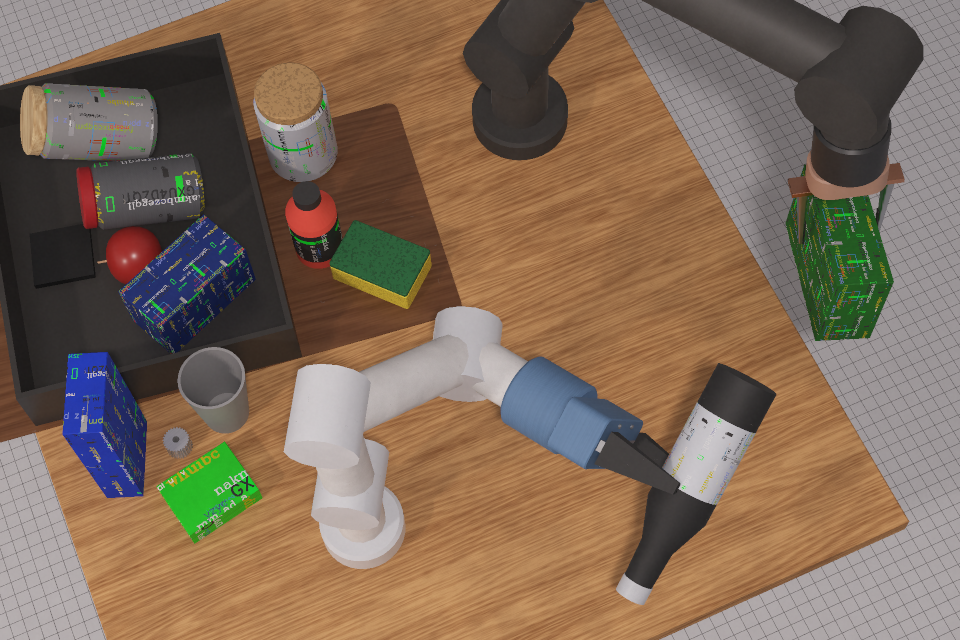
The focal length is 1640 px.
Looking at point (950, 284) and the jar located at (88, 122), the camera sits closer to the jar located at (88, 122).
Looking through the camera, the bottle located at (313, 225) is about 1.8 meters away.
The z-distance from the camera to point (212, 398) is 1.8 meters.
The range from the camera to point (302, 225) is 1.8 meters.
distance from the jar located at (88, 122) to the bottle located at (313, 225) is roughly 0.3 meters
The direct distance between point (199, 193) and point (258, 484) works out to 0.3 meters.
